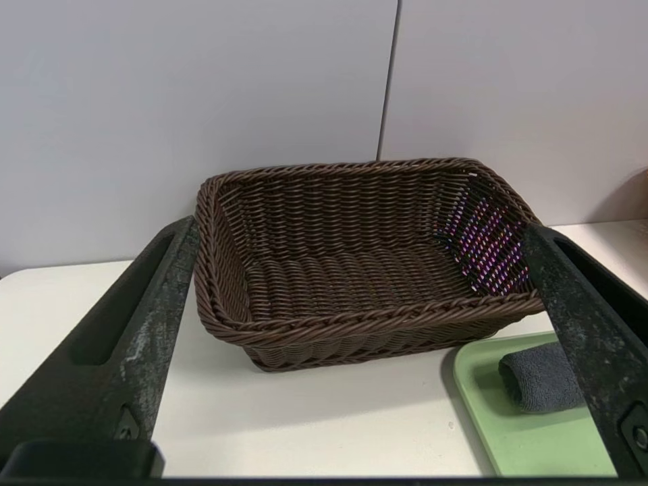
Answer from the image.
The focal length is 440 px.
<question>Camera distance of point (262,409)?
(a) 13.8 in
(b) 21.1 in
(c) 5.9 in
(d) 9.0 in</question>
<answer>(a) 13.8 in</answer>
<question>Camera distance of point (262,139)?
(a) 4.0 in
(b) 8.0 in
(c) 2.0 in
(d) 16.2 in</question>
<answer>(d) 16.2 in</answer>
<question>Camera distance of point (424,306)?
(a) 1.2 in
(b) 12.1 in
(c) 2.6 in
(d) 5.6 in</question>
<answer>(b) 12.1 in</answer>
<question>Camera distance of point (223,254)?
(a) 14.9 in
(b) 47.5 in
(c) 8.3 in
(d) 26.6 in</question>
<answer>(a) 14.9 in</answer>
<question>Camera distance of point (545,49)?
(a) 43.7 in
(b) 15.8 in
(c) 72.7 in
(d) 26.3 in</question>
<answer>(b) 15.8 in</answer>
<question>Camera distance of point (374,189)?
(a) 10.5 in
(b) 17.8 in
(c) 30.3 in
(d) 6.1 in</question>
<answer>(b) 17.8 in</answer>
